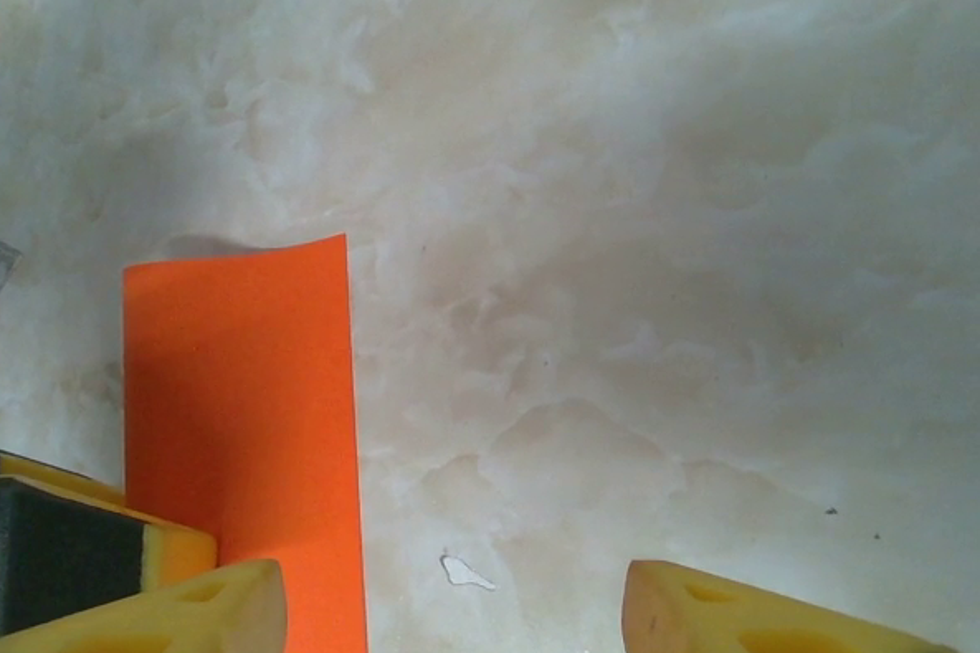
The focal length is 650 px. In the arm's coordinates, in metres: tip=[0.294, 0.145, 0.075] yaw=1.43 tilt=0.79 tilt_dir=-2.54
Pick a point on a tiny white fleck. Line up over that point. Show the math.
Tiny white fleck: pixel (466, 569)
Going straight down, the gripper lands at: (617, 527)
Offset right in the image ≈ -0.040 m
Offset up in the image ≈ -0.014 m
Image right, in the arm's axes = (cos(yaw), sin(yaw)) = (cos(1.43), sin(1.43)) = (0.140, 0.990)
Image up, in the arm's axes = (-sin(yaw), cos(yaw)) = (-0.990, 0.140)
Move = offset right × image right + offset up × image up = -0.040 × (0.140, 0.990) + (-0.014) × (-0.990, 0.140) = (0.008, -0.042) m
Target = tip + move = (0.294, 0.145) + (0.008, -0.042) = (0.302, 0.103) m
Distance to move = √(0.008² + (-0.042)²) = 0.043 m
Already lined up (within 0.02 m)? 0.043 ≥ 0.02, so no
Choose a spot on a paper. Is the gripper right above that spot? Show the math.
Paper: pixel (245, 392)
Going straight down, the gripper lands at: (617, 527)
Offset right in the image ≈ -0.123 m
Offset up in the image ≈ 0.033 m
Image right, in the arm's axes = (cos(yaw), sin(yaw)) = (cos(1.43), sin(1.43)) = (0.140, 0.990)
Image up, in the arm's axes = (-sin(yaw), cos(yaw)) = (-0.990, 0.140)
Move = offset right × image right + offset up × image up = -0.123 × (0.140, 0.990) + 0.033 × (-0.990, 0.140) = (-0.050, -0.117) m
Target = tip + move = (0.294, 0.145) + (-0.050, -0.117) = (0.244, 0.028) m
Distance to move = √((-0.050)² + (-0.117)²) = 0.127 m
Lined up (within 0.02 m)? 0.127 ≥ 0.02, so no
